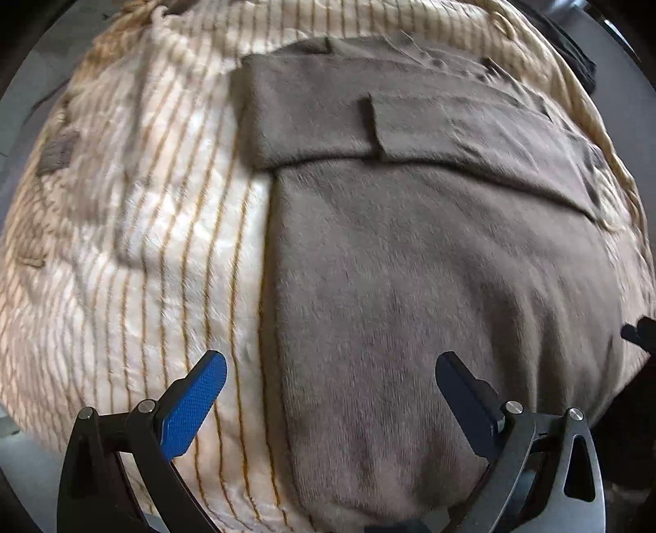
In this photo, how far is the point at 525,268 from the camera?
0.564ft

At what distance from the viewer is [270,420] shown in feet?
0.502

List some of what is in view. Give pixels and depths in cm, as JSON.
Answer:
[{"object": "cream blanket", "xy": [135, 230], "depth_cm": 16.0}, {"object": "grey-brown sweater", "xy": [430, 287], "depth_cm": 17.1}, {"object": "sleeve", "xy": [471, 144], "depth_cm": 19.4}]

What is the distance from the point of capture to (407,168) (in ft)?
0.622

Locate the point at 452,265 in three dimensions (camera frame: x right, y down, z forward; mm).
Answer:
(93, -11, 175)

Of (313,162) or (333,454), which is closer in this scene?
(333,454)

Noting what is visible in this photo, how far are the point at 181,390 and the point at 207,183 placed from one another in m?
0.171

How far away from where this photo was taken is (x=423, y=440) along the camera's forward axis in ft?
0.467

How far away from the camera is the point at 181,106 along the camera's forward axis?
0.185 m

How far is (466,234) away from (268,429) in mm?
209

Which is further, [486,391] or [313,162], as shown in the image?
[313,162]

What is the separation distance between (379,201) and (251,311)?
0.123 metres

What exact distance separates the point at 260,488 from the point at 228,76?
393mm

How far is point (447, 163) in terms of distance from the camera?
0.192 meters

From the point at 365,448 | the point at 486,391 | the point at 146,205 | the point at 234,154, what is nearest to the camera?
the point at 486,391

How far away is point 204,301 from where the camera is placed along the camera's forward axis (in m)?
0.162

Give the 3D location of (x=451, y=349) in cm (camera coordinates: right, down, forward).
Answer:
(8.6, 5.0, 16.0)

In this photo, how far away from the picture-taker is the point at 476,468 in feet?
0.435
